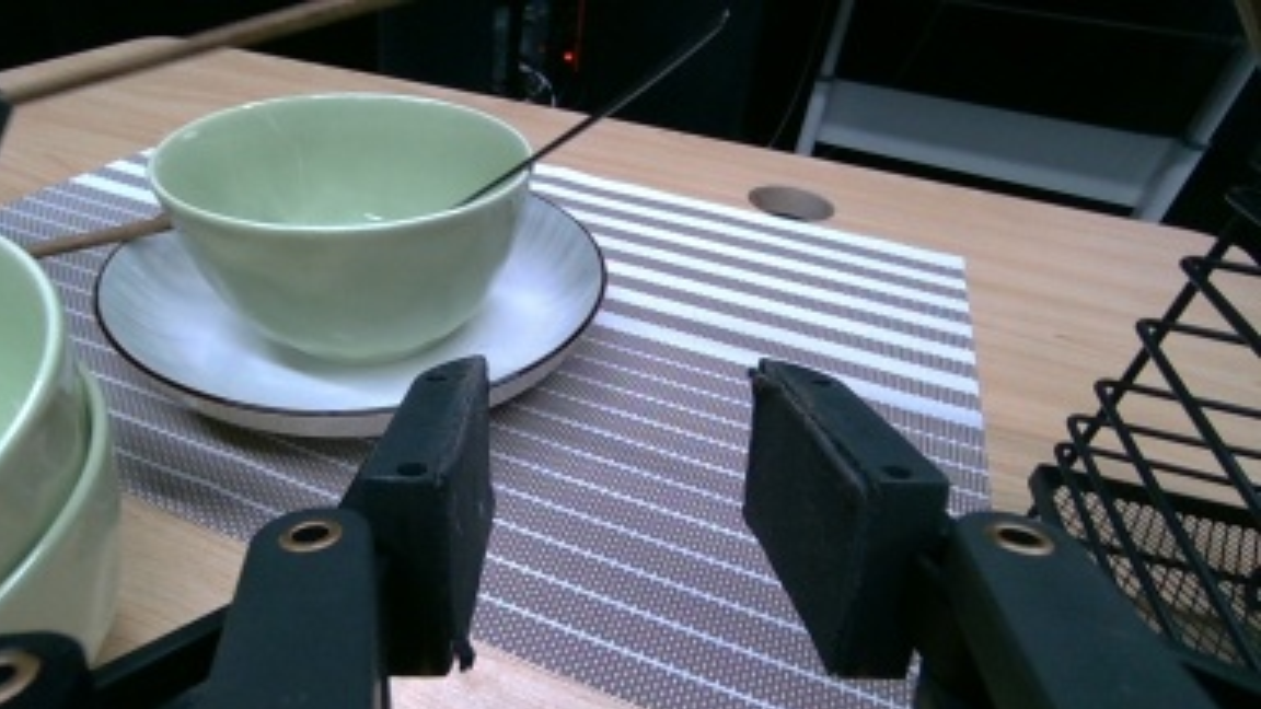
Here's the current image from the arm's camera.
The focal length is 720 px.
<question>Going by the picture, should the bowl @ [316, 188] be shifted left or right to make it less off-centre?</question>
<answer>right</answer>
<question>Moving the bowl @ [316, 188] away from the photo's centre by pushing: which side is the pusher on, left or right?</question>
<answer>right</answer>
